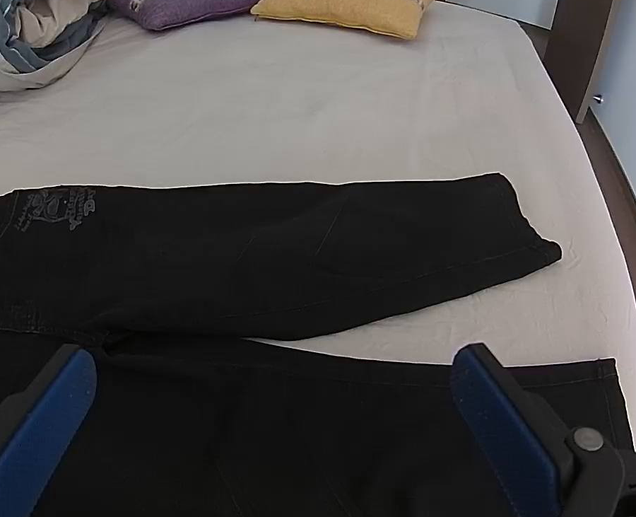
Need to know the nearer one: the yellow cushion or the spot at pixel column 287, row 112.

the spot at pixel column 287, row 112

